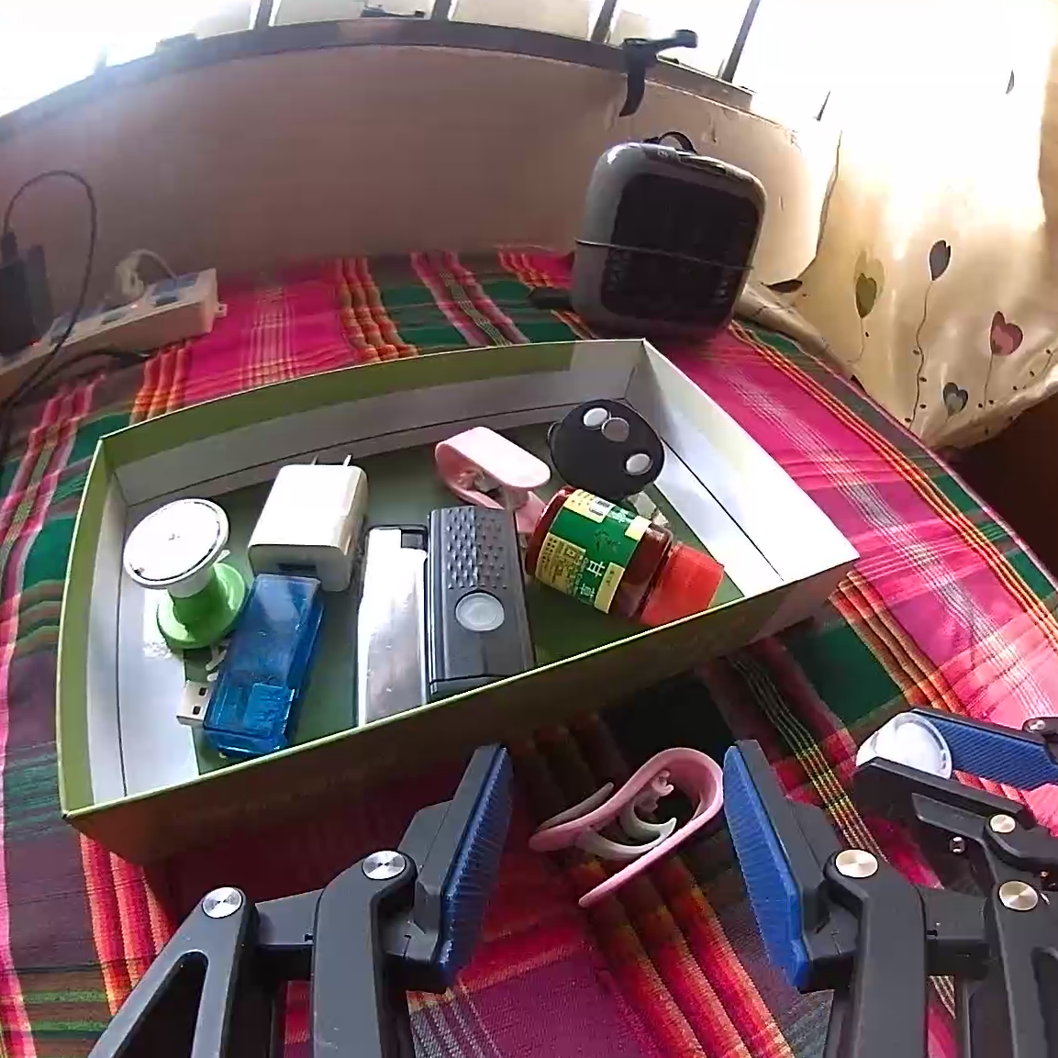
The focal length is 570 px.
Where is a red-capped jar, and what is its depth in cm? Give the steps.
Position in the image: (596, 552)
Edges: (601, 611), (644, 518)
Size in the image = sqrt((644 - 601)^2 + (611 - 518)^2) = 102 px
Actual size: about 3.0 cm
Depth = focal length * actual size / size in the image = 570 * 3.0 / 102 = 16.8 cm
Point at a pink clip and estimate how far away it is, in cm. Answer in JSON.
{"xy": [474, 461], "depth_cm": 18.3}
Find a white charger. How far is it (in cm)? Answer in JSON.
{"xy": [306, 531], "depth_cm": 14.8}
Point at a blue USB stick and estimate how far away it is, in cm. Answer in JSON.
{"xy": [260, 684], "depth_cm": 12.1}
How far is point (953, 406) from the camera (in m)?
0.478
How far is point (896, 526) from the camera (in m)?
0.275
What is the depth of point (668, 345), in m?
0.352
